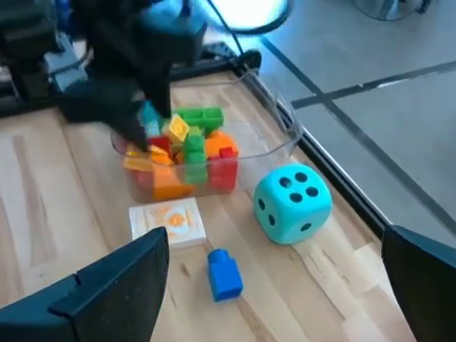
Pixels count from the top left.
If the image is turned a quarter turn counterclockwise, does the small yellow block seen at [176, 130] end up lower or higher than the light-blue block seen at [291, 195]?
lower
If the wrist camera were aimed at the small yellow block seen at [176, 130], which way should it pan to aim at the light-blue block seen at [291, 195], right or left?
right
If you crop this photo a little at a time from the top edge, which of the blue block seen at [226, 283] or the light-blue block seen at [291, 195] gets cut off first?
the light-blue block
